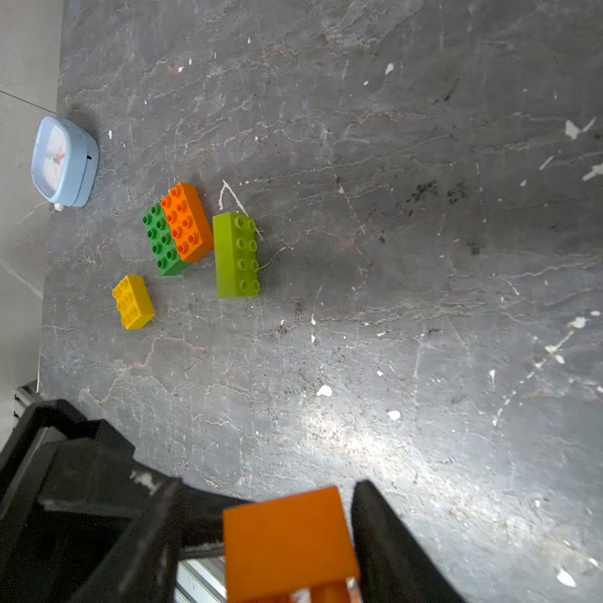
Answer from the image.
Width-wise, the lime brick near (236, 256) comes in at 3cm.
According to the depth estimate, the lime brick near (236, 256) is 27cm from the camera.
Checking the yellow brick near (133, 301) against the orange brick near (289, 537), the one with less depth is the orange brick.
